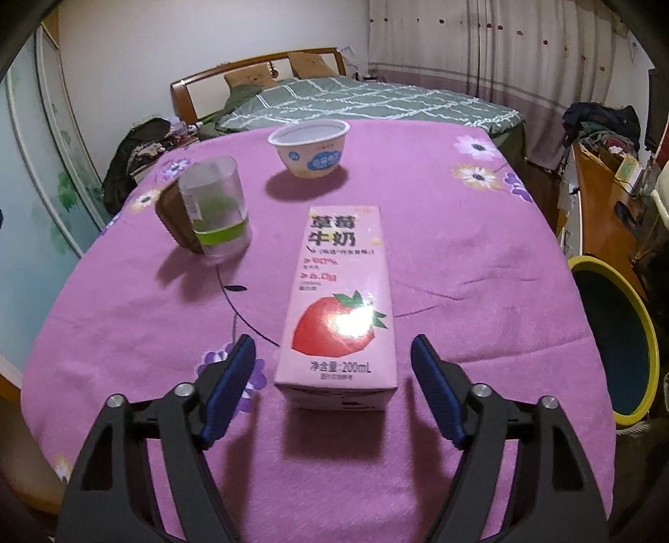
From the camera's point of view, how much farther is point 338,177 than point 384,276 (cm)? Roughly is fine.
15
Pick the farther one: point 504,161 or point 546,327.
point 504,161
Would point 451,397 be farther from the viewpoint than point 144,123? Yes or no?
no
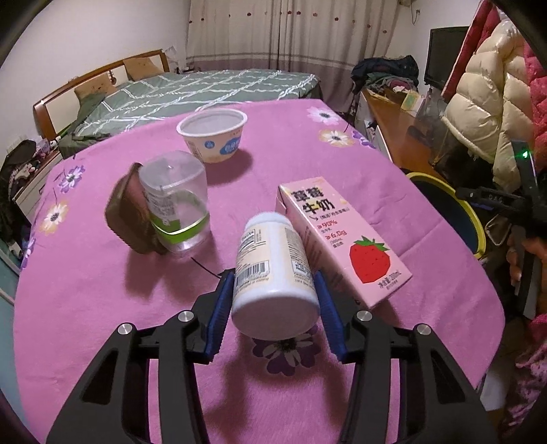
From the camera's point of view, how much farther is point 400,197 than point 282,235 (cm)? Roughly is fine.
11
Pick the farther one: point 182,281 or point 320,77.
point 320,77
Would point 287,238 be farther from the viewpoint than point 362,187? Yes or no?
no
